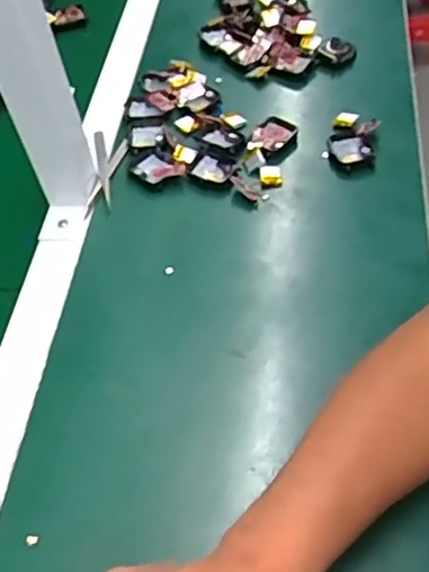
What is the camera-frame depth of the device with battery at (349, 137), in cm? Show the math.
Opposite edges: (358, 114), (345, 168)
Physical size parallel to the image plane: about 5.2 cm
Size in pixels = sqrt((358 - 345)^2 + (168 - 114)^2) = 56 px
Focal length: about 630 px
Distance from the camera = focal length * physical size / size in pixels = 630 * 5.2 / 56 = 58.5 cm
